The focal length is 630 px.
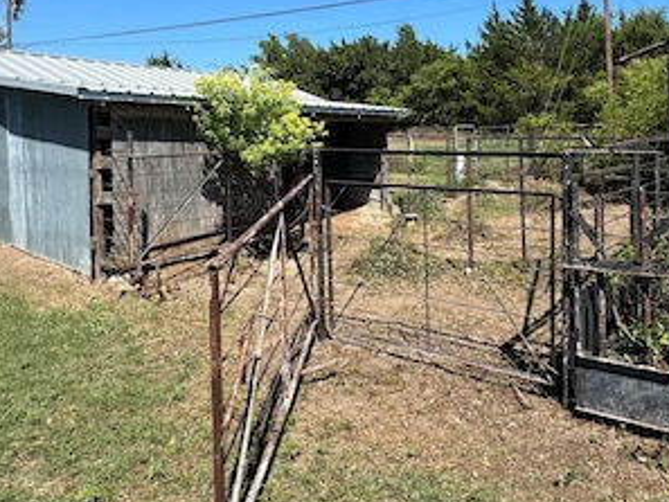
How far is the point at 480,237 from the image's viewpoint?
10.9 metres

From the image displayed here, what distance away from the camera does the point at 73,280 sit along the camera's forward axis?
30.5 ft

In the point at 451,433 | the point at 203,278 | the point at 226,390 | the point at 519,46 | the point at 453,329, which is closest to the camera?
the point at 451,433

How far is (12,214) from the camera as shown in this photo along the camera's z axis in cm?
1106

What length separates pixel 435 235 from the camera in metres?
11.4

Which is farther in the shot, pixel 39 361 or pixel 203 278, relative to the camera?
pixel 203 278

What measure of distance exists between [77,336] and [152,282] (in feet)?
7.35

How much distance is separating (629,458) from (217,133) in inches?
304

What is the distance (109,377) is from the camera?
5.98 m

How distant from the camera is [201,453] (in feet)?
15.2

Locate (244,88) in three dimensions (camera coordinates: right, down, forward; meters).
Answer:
(-1.37, -2.59, 9.81)

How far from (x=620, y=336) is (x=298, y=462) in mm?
2513

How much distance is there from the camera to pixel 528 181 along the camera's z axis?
681 inches

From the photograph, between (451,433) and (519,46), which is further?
(519,46)

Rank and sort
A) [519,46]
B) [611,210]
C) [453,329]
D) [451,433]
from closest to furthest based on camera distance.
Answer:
1. [451,433]
2. [453,329]
3. [611,210]
4. [519,46]

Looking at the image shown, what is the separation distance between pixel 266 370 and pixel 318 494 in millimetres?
1847

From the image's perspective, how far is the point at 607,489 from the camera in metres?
3.87

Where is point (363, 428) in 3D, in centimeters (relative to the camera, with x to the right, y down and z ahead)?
(25, 124, 482)

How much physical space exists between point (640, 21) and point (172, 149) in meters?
26.9

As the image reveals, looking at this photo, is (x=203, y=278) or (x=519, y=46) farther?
(x=519, y=46)

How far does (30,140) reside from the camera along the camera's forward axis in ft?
33.7

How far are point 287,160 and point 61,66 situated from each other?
4708 mm

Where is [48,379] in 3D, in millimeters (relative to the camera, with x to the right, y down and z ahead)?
(-2396, 1025, 5996)
